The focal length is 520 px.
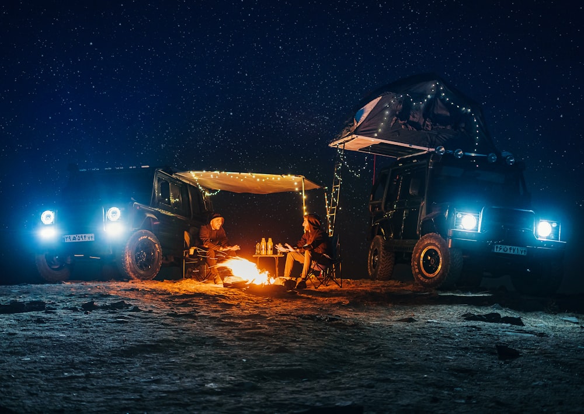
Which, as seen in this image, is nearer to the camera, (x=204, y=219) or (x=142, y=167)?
(x=142, y=167)

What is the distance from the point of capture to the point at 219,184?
39.2 feet

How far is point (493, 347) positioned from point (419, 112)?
6.22 meters

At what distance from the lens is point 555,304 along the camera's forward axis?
6.71m

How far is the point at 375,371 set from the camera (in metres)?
3.14

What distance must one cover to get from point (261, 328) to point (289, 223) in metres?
9.47

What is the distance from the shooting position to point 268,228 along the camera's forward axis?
46.3ft

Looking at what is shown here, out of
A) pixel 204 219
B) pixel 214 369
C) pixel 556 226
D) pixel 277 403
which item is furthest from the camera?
pixel 204 219

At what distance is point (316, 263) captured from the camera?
8.93 metres

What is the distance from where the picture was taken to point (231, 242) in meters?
14.0

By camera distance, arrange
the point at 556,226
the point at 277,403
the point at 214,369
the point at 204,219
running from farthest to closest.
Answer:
the point at 204,219, the point at 556,226, the point at 214,369, the point at 277,403

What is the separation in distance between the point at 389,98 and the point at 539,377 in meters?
7.18

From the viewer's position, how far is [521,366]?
3.34 metres

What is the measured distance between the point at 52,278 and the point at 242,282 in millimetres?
3798

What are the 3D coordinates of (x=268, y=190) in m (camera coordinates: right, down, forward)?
(-0.57, -0.41, 12.60)

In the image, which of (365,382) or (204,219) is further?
(204,219)

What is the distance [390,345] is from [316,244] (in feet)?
16.6

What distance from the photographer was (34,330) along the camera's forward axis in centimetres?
424

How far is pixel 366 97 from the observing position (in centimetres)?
1011

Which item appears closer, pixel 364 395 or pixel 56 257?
pixel 364 395

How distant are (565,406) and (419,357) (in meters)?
1.10

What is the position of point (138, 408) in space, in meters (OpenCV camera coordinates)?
(-0.71, 0.94, 2.41)

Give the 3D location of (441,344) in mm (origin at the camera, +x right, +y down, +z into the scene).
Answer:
(1143, 1056, 3975)
